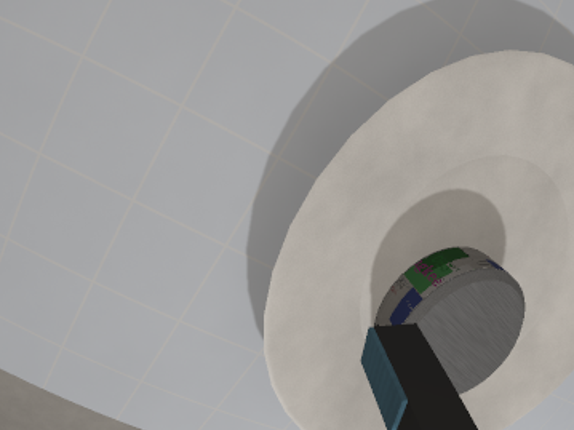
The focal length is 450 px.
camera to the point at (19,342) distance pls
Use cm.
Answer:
21.6cm
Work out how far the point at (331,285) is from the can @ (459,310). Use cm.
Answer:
6.7cm
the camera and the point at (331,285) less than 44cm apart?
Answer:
yes
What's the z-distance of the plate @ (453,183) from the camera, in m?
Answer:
0.225m
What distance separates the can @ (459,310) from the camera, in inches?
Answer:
8.3in
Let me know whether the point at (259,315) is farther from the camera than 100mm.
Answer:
yes
